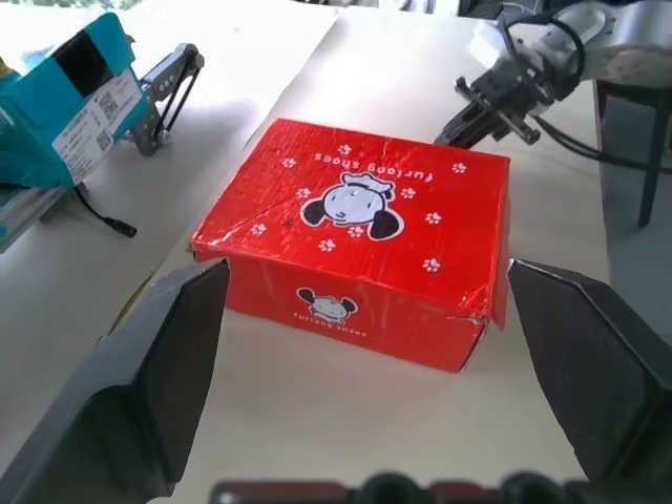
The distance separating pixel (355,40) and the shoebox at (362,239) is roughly 44 centimeters.
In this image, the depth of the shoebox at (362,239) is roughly 28 centimeters.
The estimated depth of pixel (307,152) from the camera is 34 centimeters.
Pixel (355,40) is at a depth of 61 centimeters.
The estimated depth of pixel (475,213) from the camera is 29 centimeters.
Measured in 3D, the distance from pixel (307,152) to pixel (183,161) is 18 centimeters.
